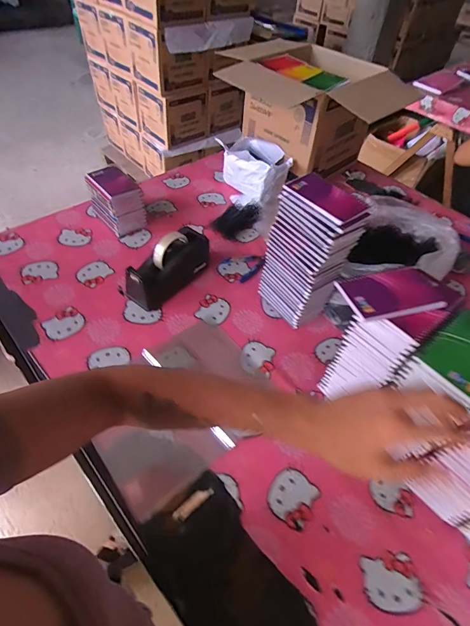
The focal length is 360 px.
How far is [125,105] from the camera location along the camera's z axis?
249.1 centimetres

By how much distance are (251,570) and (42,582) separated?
1.216 feet

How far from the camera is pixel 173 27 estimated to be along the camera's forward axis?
78.18 inches

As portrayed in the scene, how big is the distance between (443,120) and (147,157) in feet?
6.395

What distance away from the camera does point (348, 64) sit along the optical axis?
3.874 feet

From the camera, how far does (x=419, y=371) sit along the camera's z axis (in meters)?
0.436

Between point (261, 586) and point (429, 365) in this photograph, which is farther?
point (261, 586)

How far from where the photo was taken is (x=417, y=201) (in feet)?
3.807

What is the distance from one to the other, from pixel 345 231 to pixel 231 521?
0.492 meters

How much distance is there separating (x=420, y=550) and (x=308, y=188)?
607 millimetres

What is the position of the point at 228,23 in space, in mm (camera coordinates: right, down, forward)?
(-36, -1746, 2144)

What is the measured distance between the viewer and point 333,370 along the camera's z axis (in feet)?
2.007

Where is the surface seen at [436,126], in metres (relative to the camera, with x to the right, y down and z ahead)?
(1.149, -1.065, 2.030)

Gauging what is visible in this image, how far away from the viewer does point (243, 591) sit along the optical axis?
501mm

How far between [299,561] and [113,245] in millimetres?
789

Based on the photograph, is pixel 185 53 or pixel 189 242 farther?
pixel 185 53

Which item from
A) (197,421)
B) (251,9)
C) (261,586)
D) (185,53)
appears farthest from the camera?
(251,9)

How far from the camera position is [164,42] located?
193.7 cm

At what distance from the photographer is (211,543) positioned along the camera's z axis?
0.530 metres

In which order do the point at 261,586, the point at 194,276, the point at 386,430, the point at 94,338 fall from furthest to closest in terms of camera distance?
the point at 194,276 > the point at 94,338 > the point at 261,586 > the point at 386,430

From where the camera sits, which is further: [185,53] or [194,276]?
[185,53]

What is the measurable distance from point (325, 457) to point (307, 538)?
0.292 metres

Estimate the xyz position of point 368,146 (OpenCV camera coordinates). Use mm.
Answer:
(876, -1093, 2339)
